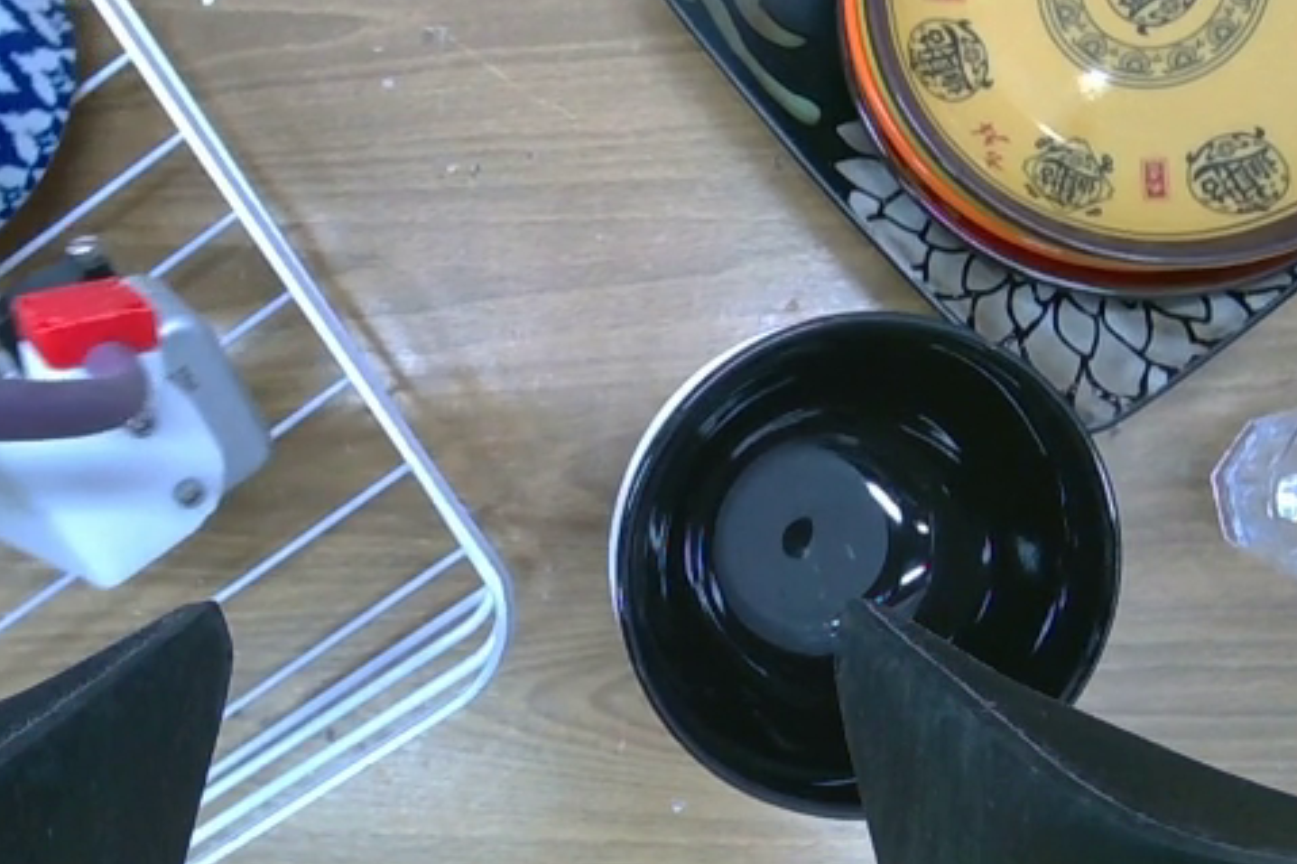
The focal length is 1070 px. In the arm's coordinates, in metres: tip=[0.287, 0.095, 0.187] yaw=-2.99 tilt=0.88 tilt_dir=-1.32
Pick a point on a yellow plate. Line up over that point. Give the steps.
Yellow plate: pixel (1154, 41)
Spot straight below the gripper: (620, 555)
Gap right in the image ~ 0.141 m
Gap up in the image ~ 0.132 m
Image right, in the arm's axes = (cos(yaw), sin(yaw)) = (cos(-2.99), sin(-2.99)) = (-0.989, -0.151)
Image up, in the arm's axes = (-sin(yaw), cos(yaw)) = (0.151, -0.989)
Move = gap right * image right + gap up * image up = 0.141 * (-0.989, -0.151) + 0.132 * (0.151, -0.989) = (-0.120, -0.152) m
New position = tip + move = (0.287, 0.095) + (-0.120, -0.152) = (0.167, -0.057) m
Length of the move = sqrt((-0.120)**2 + (-0.152)**2) = 0.194 m
Lined up before moving (within 0.02 m)? 0.194 >= 0.02, so no
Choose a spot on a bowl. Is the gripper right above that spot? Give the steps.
Bowl: pixel (878, 456)
Spot straight below the gripper: (620, 555)
Gap right in the image ~ 0.070 m
Gap up in the image ~ 0.028 m
Image right, in the arm's axes = (cos(yaw), sin(yaw)) = (cos(-2.99), sin(-2.99)) = (-0.989, -0.151)
Image up, in the arm's axes = (-sin(yaw), cos(yaw)) = (0.151, -0.989)
Move = gap right * image right + gap up * image up = 0.070 * (-0.989, -0.151) + 0.028 * (0.151, -0.989) = (-0.065, -0.038) m
New position = tip + move = (0.287, 0.095) + (-0.065, -0.038) = (0.222, 0.057) m
Length of the move = sqrt((-0.065)**2 + (-0.038)**2) = 0.075 m
Lined up (within 0.02 m)? 0.075 >= 0.02, so no
